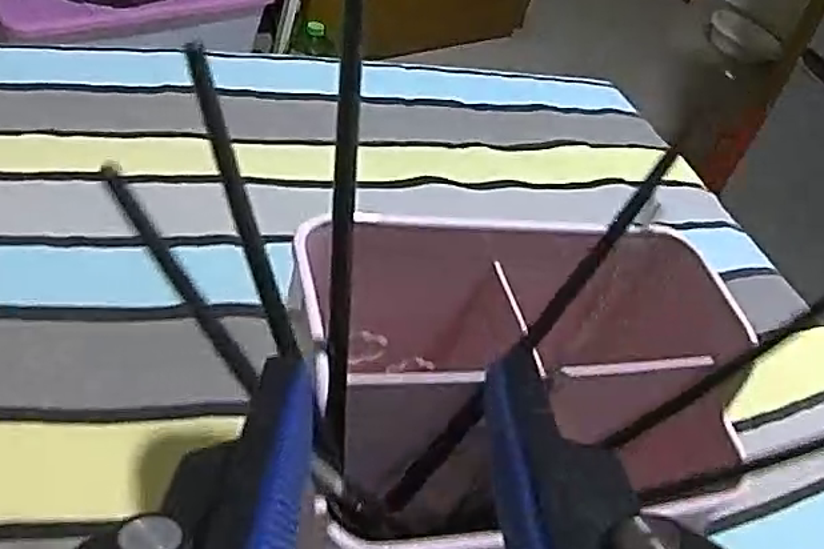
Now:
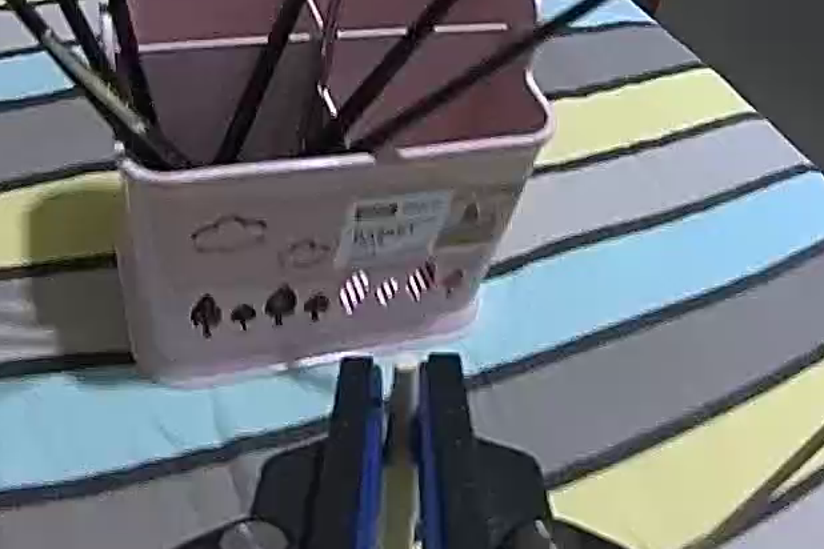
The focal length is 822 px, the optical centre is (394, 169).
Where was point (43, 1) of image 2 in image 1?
[145, 177]
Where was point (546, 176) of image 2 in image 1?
hidden
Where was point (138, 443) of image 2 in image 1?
out of view
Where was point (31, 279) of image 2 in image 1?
hidden
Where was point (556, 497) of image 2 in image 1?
out of view
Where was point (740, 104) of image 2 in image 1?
out of view
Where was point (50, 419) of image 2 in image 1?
out of view
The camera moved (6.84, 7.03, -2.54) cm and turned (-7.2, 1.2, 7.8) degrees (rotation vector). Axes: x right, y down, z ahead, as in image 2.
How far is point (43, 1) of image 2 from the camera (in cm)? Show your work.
In image 1: (145, 177)
Lens distortion: too large to triangulate
Depth by eye ≈ 46.3 cm
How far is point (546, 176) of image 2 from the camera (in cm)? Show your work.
In image 1: hidden, so can't triangulate
Depth by eye ≈ 42.0 cm
